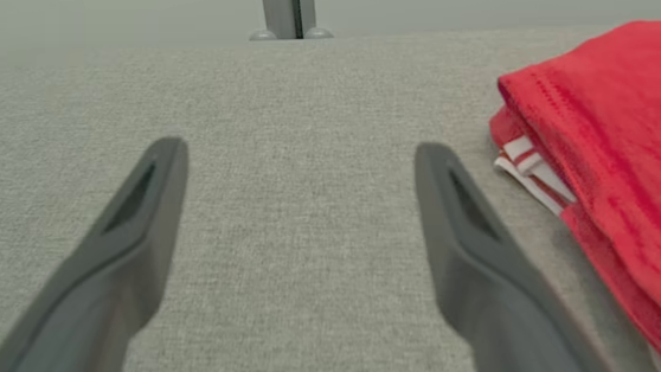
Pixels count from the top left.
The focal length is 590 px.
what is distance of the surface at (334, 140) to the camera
about 292 mm
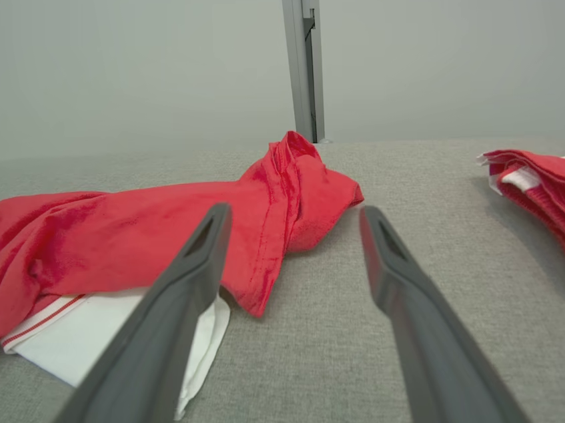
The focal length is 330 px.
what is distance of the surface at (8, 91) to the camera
about 794 mm
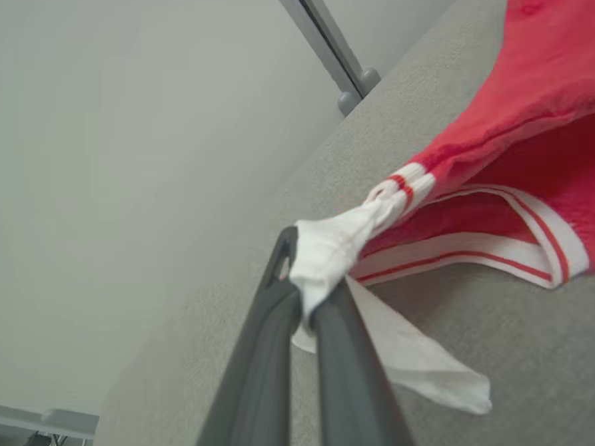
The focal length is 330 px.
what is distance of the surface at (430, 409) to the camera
about 166 mm
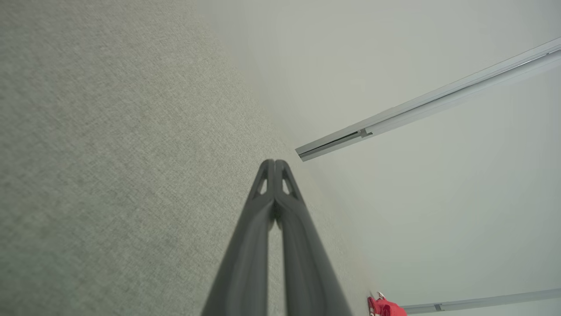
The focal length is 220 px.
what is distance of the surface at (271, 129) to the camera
about 357 mm
